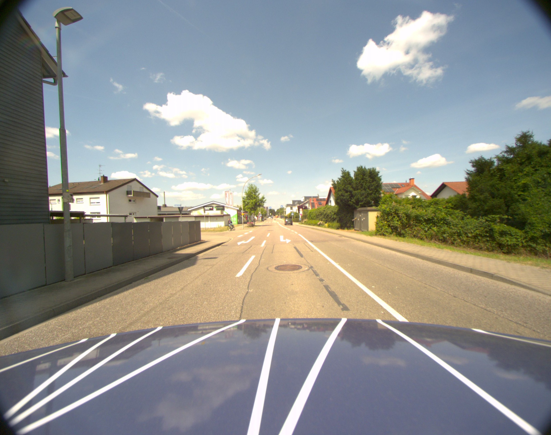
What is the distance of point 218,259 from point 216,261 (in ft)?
0.90

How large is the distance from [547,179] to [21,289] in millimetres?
23340

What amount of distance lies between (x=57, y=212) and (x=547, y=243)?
21.9 metres

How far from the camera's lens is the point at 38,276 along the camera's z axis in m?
4.50

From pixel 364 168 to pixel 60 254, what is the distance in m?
20.4

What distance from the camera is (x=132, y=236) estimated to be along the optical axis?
24.1 ft

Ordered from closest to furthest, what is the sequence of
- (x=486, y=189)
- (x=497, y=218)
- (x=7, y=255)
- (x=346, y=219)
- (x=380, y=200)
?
(x=7, y=255)
(x=497, y=218)
(x=486, y=189)
(x=380, y=200)
(x=346, y=219)

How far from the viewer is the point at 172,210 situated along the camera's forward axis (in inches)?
2604

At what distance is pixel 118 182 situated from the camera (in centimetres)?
4090

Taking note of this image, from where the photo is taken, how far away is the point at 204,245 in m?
12.8

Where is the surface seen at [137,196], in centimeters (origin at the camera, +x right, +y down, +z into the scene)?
(-2815, -425, 4061)

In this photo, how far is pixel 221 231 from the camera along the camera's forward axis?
26303 mm

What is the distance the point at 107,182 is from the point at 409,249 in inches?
2111

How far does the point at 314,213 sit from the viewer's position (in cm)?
3652

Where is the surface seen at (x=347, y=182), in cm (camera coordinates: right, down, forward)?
(693, -331, 1885)

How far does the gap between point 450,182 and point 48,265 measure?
5182 centimetres

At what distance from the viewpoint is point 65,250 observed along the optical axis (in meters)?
4.89

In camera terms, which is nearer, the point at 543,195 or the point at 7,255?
the point at 7,255

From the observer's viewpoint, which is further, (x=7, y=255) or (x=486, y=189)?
(x=486, y=189)

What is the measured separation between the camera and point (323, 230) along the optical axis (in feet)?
74.5

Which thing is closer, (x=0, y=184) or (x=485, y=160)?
(x=0, y=184)

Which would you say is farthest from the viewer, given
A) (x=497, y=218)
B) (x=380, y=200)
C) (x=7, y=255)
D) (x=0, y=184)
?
(x=380, y=200)

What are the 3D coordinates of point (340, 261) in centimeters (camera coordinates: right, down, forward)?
(246, 166, 729)
